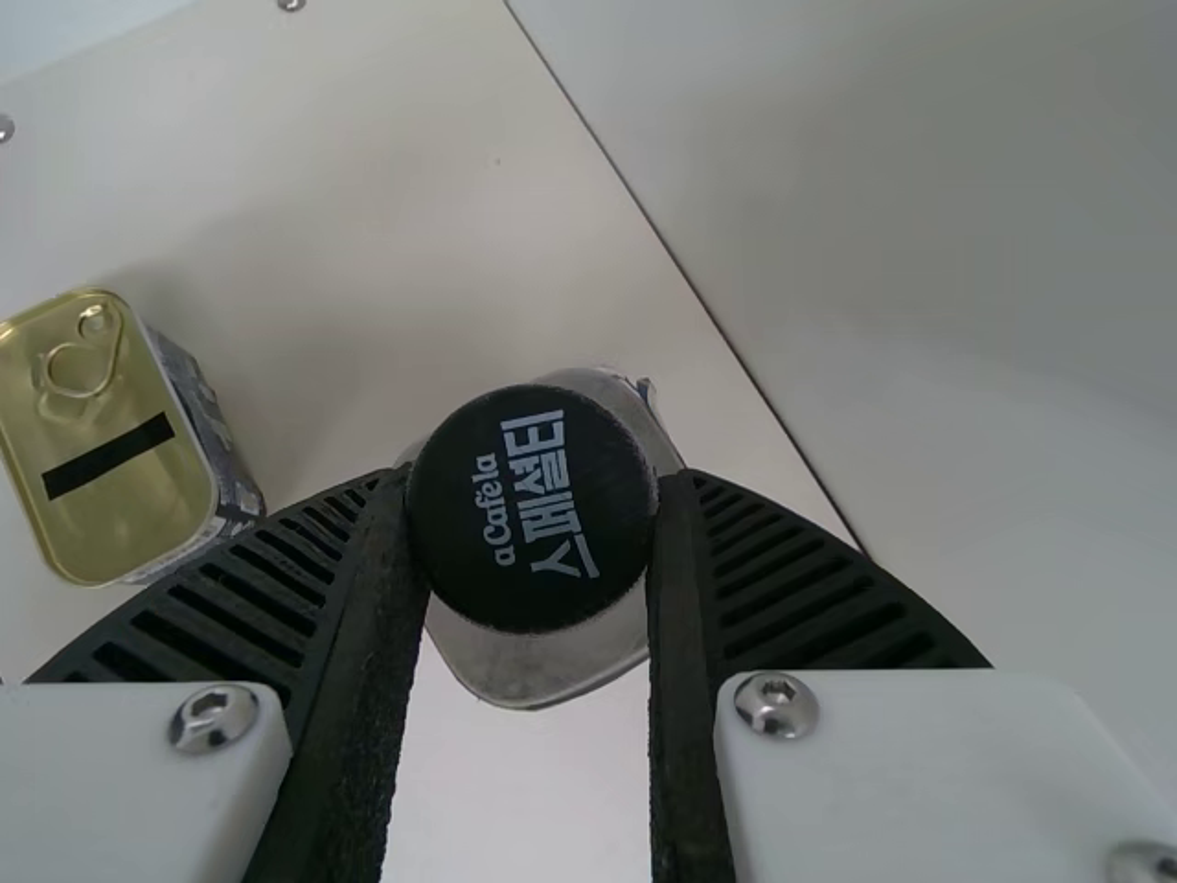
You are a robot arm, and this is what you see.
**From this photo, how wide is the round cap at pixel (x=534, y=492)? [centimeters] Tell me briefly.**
Maybe 3.6 centimetres.

